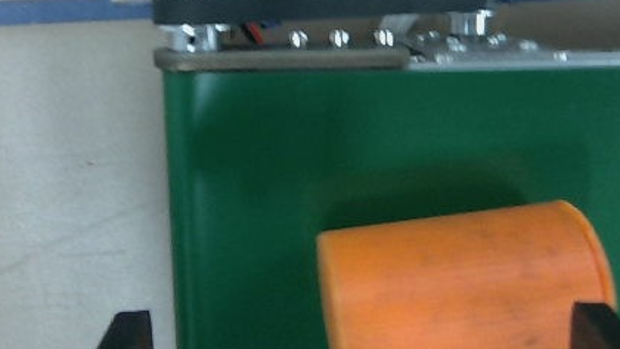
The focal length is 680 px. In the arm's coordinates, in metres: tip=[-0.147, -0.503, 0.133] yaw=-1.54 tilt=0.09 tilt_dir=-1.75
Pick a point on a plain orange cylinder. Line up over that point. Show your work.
Plain orange cylinder: pixel (434, 296)
Where the gripper would land: (324, 229)
Error right in the image ≈ 0.031 m
Error up in the image ≈ -0.015 m
Image right, in the arm's axes = (cos(yaw), sin(yaw)) = (cos(-1.54), sin(-1.54)) = (0.031, -1.000)
Image up, in the arm's axes = (-sin(yaw), cos(yaw)) = (1.000, 0.031)
Move = error right × image right + error up × image up = 0.031 × (0.031, -1.000) + (-0.015) × (1.000, 0.031) = (-0.014, -0.031) m
New position = tip + move = (-0.147, -0.503) + (-0.014, -0.031) = (-0.161, -0.534) m
Length of the move = √((-0.014)² + (-0.031)²) = 0.034 m
Already lined up (within 0.02 m)? 0.034 ≥ 0.02, so no
